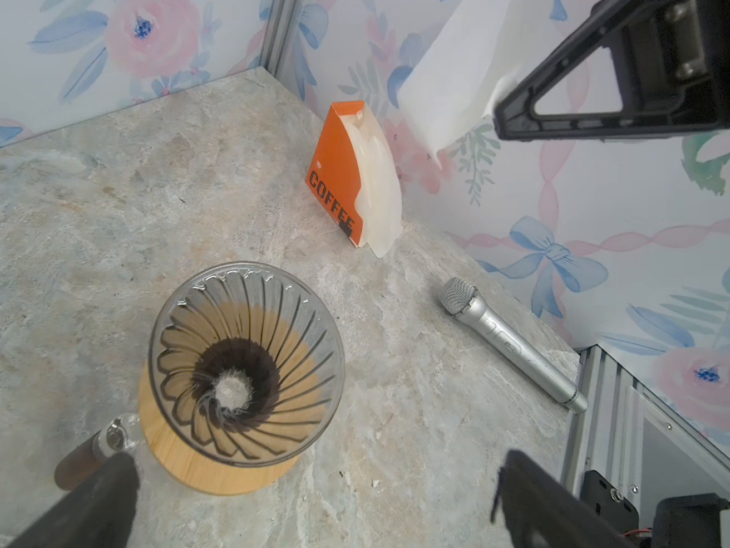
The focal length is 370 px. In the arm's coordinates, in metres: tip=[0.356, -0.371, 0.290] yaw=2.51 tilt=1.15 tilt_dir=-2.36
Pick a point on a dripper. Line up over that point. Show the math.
Dripper: at (247, 365)
Going straight down, the gripper lands at: (202, 536)
Gap right in the image: about 0.005 m
Gap up in the image: about 0.090 m
Image right, in the arm's axes = (cos(yaw), sin(yaw)) = (cos(2.51), sin(2.51)) = (-0.807, 0.590)
Image up, in the arm's axes = (-sin(yaw), cos(yaw)) = (-0.590, -0.807)
Move = gap right * image right + gap up * image up = 0.005 * (-0.807, 0.590) + 0.090 * (-0.590, -0.807) = (-0.057, -0.070) m
Target = tip + move = (0.356, -0.371) + (-0.057, -0.070) = (0.299, -0.441) m
Length of the move = sqrt((-0.057)^2 + (-0.070)^2) = 0.090 m
Lined up before moving (within 0.02 m)? 0.090 >= 0.02, so no
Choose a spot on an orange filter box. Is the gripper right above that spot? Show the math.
Orange filter box: at (334, 174)
Going straight down, the gripper lands at: (202, 536)
Gap right in the image: about 0.099 m
Gap up in the image: about 0.369 m
Image right, in the arm's axes = (cos(yaw), sin(yaw)) = (cos(2.51), sin(2.51)) = (-0.807, 0.590)
Image up, in the arm's axes = (-sin(yaw), cos(yaw)) = (-0.590, -0.807)
Move = gap right * image right + gap up * image up = 0.099 * (-0.807, 0.590) + 0.369 * (-0.590, -0.807) = (-0.298, -0.239) m
Target = tip + move = (0.356, -0.371) + (-0.298, -0.239) = (0.058, -0.610) m
Length of the move = sqrt((-0.298)^2 + (-0.239)^2) = 0.382 m
Lined up (within 0.02 m)? 0.382 >= 0.02, so no
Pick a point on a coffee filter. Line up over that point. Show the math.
Coffee filter: at (464, 46)
Going straight down, the gripper lands at: (202, 536)
Gap right in the image: about 0.057 m
Gap up in the image: about 0.157 m
Image right, in the arm's axes = (cos(yaw), sin(yaw)) = (cos(2.51), sin(2.51)) = (-0.807, 0.590)
Image up, in the arm's axes = (-sin(yaw), cos(yaw)) = (-0.590, -0.807)
Move = gap right * image right + gap up * image up = 0.057 * (-0.807, 0.590) + 0.157 * (-0.590, -0.807) = (-0.139, -0.093) m
Target = tip + move = (0.356, -0.371) + (-0.139, -0.093) = (0.217, -0.464) m
Length of the move = sqrt((-0.139)^2 + (-0.093)^2) = 0.167 m
Lined up before moving (within 0.02 m)? 0.167 >= 0.02, so no
